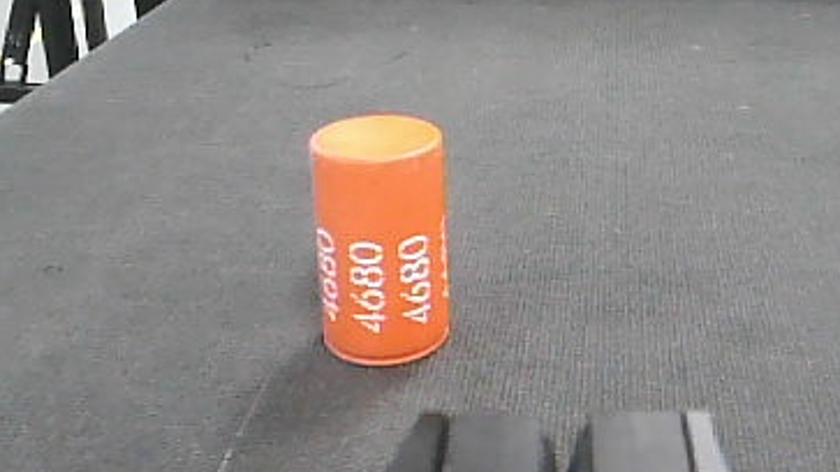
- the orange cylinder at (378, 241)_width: 4.5 cm
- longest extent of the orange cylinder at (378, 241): 8.9 cm
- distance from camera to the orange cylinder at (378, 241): 38.4 cm
